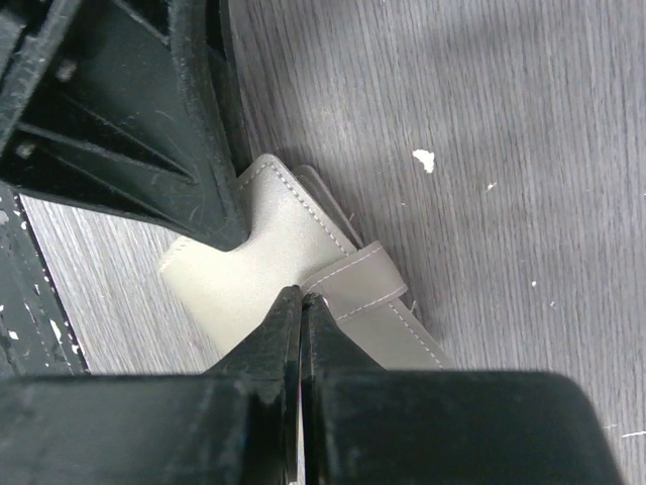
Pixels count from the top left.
* **the spot at pixel <621, 312> z distance from camera (m):** 0.18
* **distance from camera to the spot at pixel <625, 229> (m):** 0.17
* **spatial distance the spot at pixel <445, 199> to the spot at pixel <98, 226> (m):** 0.16
